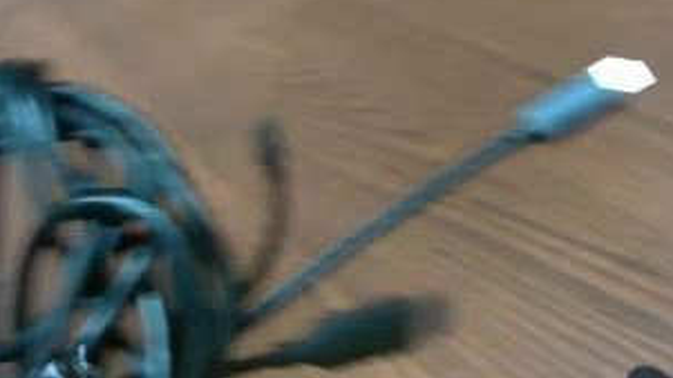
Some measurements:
Quick one: depth of point column 653, row 79 in metres? Roughly is fine.

I'd estimate 0.46 metres.

Need depth of point column 421, row 173 from the camera. (Unit: metres) Roughly is fine.

Approximately 0.47 metres.

Depth estimate for point column 542, row 303, please. (Unit: metres) Roughly is fine.

Looks like 0.37 metres.

